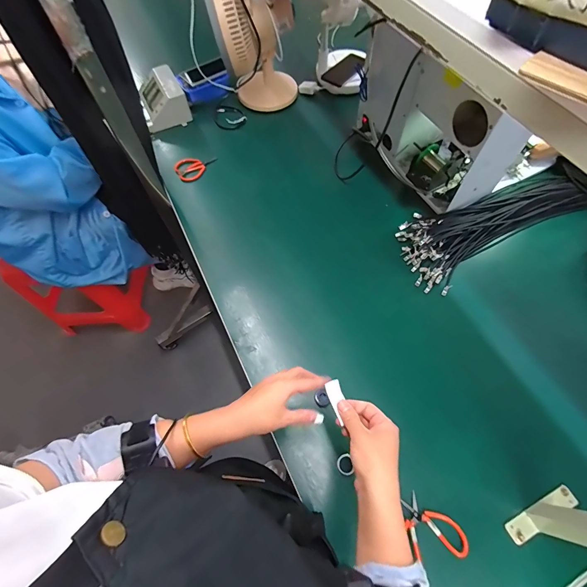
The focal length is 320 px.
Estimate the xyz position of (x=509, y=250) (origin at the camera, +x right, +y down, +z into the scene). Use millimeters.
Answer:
(501, -100, 745)

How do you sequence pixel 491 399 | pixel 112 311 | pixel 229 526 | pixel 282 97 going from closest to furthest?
pixel 229 526 < pixel 491 399 < pixel 282 97 < pixel 112 311

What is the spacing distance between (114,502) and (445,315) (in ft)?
2.093

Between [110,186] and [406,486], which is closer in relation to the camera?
[406,486]

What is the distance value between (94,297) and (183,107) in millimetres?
840

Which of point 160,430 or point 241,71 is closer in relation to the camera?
point 160,430

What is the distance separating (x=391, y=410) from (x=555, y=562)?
1.012ft

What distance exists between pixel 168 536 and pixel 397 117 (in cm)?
86.0

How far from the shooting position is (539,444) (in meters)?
0.531

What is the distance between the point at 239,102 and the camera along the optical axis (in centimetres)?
100.1

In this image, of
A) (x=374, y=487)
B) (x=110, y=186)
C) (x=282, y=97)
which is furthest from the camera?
(x=282, y=97)

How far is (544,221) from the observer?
2.520 feet

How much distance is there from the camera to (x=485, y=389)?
57.9 centimetres

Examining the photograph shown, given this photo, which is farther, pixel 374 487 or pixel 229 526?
pixel 374 487

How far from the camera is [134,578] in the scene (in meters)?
0.198

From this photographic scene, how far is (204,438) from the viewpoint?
0.373 meters

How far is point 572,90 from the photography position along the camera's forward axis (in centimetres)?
24.4

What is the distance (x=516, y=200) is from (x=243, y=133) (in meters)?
0.752

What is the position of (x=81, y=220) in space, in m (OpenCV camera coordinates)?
(-0.629, -0.216, 0.956)

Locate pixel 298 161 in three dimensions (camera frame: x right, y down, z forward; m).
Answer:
(0.013, -0.368, 0.895)

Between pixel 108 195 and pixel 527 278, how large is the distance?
1.102 m

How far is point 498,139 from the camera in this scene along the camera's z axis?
0.610 meters

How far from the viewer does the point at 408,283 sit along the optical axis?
72.5 centimetres
